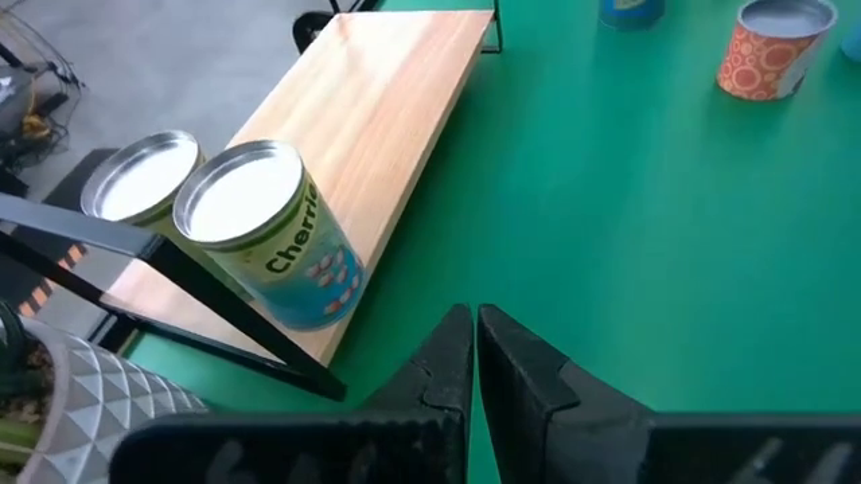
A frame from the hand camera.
Question: With the gripper camera view in mind, would the wide can seen at (252, 214) be wider than 10 centimetres?
(a) No
(b) Yes
Answer: a

Question: Which way does the wide can seen at (252, 214) need to move, left or right, to be horizontally centred in the photo?
(a) right
(b) left
Answer: a

Question: quick one: does the peach-labelled can seen at (782, 26) move right or left to get to the wide can seen at (252, 214)?
(a) right
(b) left
Answer: b

Question: To reach the wide can seen at (252, 214), which is stationary, would the peach-labelled can seen at (782, 26) move closer to the camera or farther from the camera?
(a) farther
(b) closer
Answer: b

Question: Compared to the peach-labelled can seen at (782, 26), which way vertically is the wide can seen at (252, 214) in the image, down or up?
(a) up
(b) down
Answer: b

